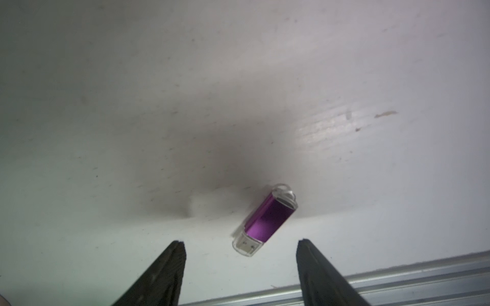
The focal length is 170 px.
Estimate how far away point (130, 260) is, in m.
0.130
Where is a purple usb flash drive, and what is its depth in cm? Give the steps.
Pixel: (265, 220)
Edges: (254, 211), (276, 230)
Apparent size = √((276 - 254)² + (230 - 211)²) = 29 px
Real size ≈ 1.8 cm
Distance = focal length · real size / apparent size = 170 · 1.8 / 29 = 10.6 cm
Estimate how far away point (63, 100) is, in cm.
8.2
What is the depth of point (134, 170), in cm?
9.7
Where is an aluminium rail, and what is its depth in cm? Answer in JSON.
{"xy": [398, 272], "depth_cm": 13.1}
